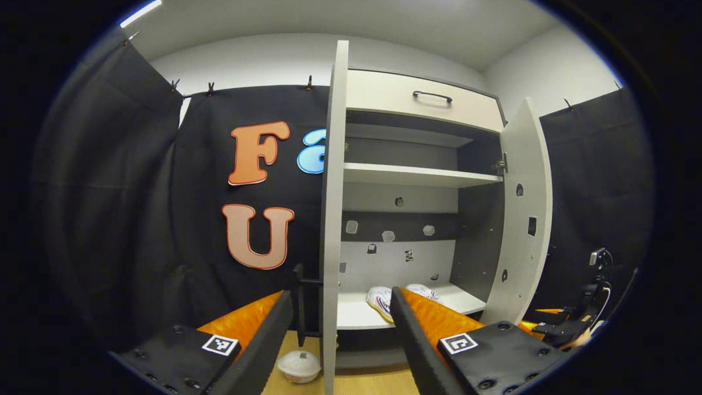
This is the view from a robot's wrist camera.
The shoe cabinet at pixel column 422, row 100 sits 48.2 cm from the camera.
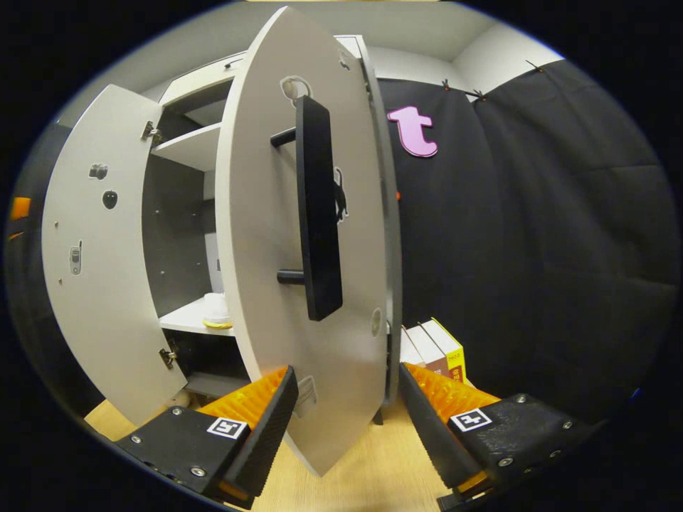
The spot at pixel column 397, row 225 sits 31.0 cm from the camera.
